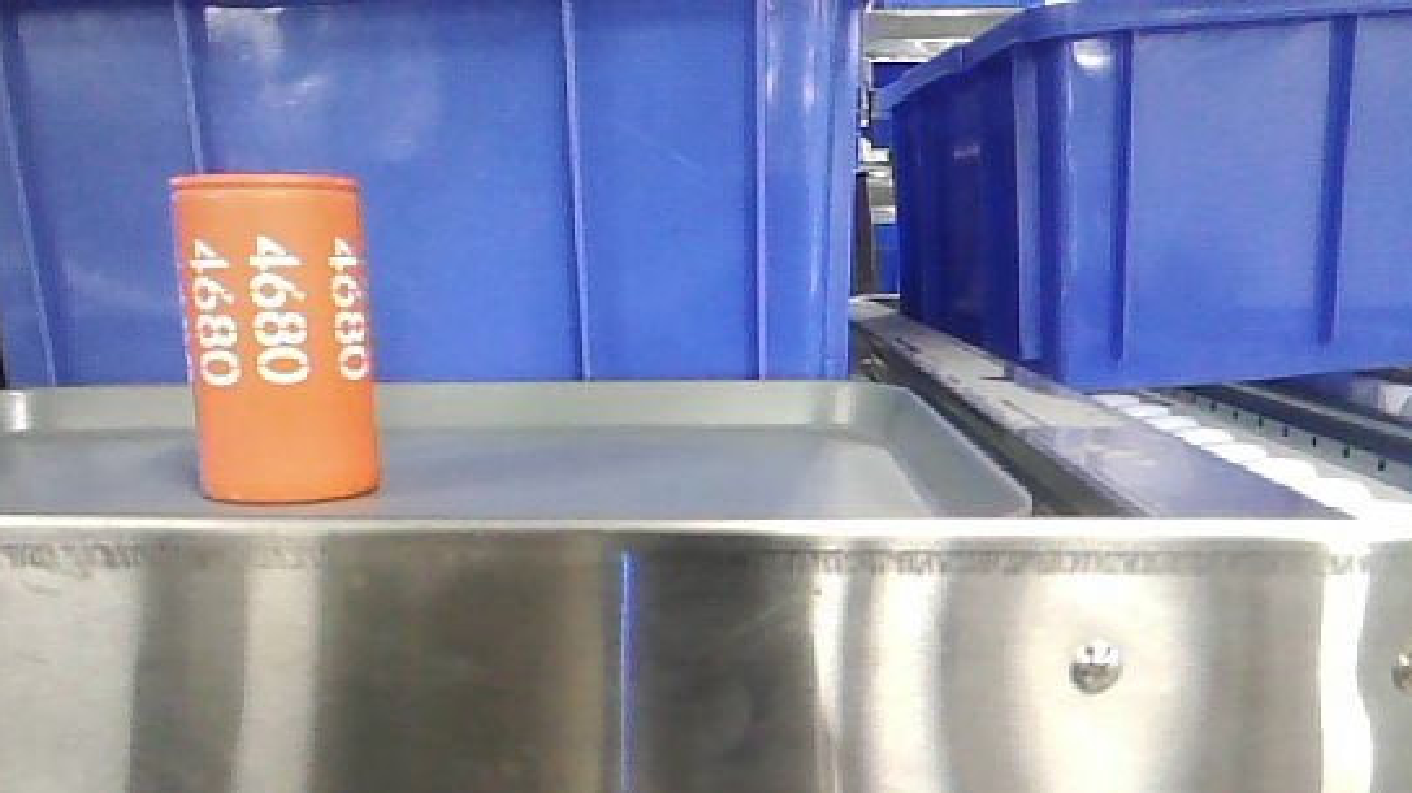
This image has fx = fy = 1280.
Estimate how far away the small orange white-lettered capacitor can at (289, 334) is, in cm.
31.6
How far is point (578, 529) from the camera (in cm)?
22.4
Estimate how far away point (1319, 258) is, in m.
0.608
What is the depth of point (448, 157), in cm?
46.9
